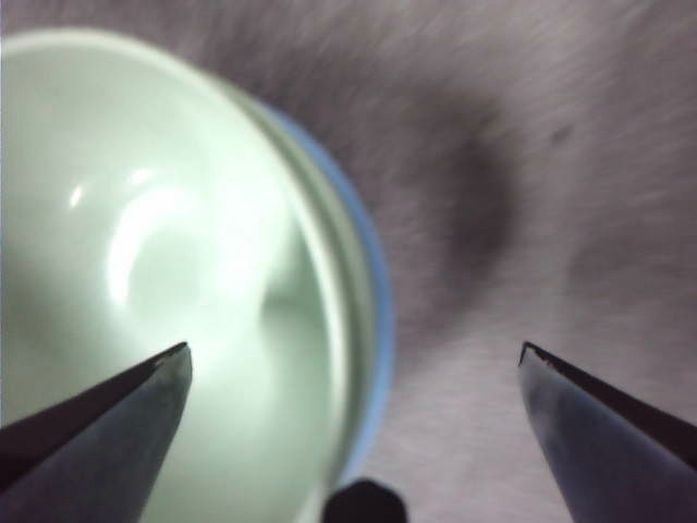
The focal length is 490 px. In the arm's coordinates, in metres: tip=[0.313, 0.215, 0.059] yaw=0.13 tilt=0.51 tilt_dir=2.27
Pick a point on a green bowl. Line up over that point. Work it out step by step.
Green bowl: pixel (142, 251)
Going straight down, the gripper lands at: (356, 354)
Offset right in the picture: about -0.092 m
Offset up in the picture: about 0.030 m
Picture right, in the arm's axes = (cos(yaw), sin(yaw)) = (cos(0.13), sin(0.13)) = (0.992, 0.130)
Picture up, in the arm's axes = (-sin(yaw), cos(yaw)) = (-0.130, 0.992)
Move = offset right * picture right + offset up * picture up = -0.092 * (0.992, 0.130) + 0.030 * (-0.130, 0.992) = (-0.095, 0.018) m
Target = tip + move = (0.313, 0.215) + (-0.095, 0.018) = (0.218, 0.233) m
Length of the move = sqrt((-0.095)^2 + 0.018^2) = 0.097 m
Already lined up (within 0.02 m)? 0.097 >= 0.02, so no
